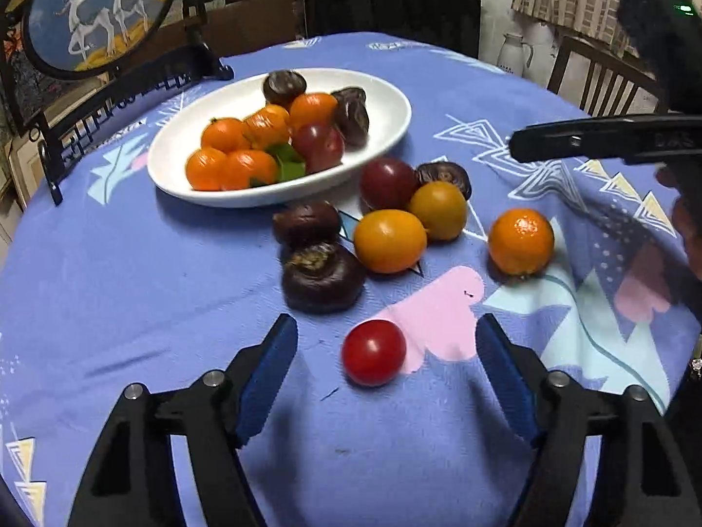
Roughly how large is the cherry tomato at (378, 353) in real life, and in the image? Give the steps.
True size ≈ 3.0 cm
Opposite edges: (339, 353), (406, 353)
Apparent size = 406 - 339 = 67 px
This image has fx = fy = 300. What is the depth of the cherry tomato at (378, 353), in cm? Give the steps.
Distance = focal length · true size / apparent size = 300 · 3.0 / 67 = 13.4 cm
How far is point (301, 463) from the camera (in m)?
0.101
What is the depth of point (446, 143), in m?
0.278
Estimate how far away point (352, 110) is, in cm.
23.3
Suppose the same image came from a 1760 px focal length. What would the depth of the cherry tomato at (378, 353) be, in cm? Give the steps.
Distance = focal length · true size / apparent size = 1760 · 3.0 / 67 = 78.8 cm
